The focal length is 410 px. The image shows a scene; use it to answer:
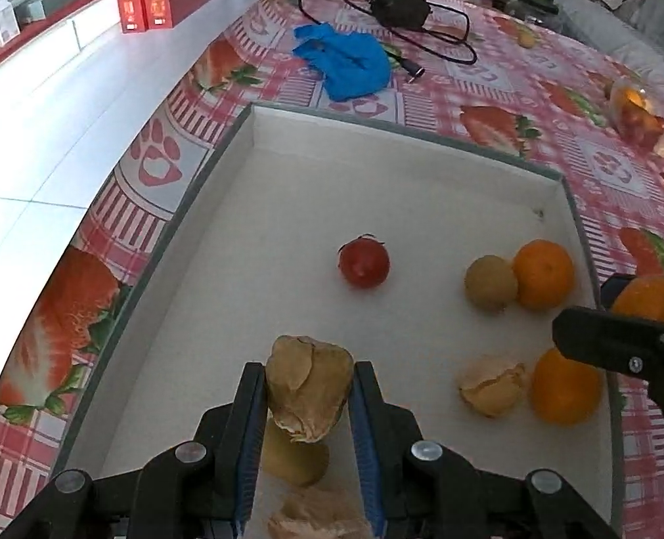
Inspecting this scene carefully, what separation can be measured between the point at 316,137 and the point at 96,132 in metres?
1.25

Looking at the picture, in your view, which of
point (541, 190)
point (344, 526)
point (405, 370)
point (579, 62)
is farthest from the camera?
point (579, 62)

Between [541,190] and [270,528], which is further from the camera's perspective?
[541,190]

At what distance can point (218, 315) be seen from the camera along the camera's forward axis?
7.08 inches

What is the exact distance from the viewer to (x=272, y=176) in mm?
241

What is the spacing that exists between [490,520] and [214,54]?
34.0cm

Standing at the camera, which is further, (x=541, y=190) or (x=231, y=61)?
(x=231, y=61)

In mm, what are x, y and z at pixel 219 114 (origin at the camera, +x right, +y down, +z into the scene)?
(-81, -114, 272)

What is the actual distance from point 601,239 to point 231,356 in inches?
10.19

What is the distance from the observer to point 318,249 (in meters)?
0.21

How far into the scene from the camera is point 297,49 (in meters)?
0.35

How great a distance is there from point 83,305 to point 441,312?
17.1cm

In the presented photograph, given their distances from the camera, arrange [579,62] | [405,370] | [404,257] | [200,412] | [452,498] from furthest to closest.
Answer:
[579,62] > [404,257] > [405,370] > [200,412] > [452,498]

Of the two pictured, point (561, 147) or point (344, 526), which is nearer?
point (344, 526)

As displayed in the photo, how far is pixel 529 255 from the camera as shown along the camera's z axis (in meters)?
0.19

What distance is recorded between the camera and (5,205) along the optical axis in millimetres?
917

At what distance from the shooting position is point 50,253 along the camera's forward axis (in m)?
0.85

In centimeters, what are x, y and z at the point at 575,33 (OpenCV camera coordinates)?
(130.7, -123.7, 157.0)

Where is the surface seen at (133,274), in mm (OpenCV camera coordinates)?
(-99, 2, 186)

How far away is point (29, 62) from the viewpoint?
112.4 cm

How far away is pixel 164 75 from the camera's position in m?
1.40

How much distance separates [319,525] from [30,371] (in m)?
0.13

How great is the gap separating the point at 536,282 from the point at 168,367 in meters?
0.18
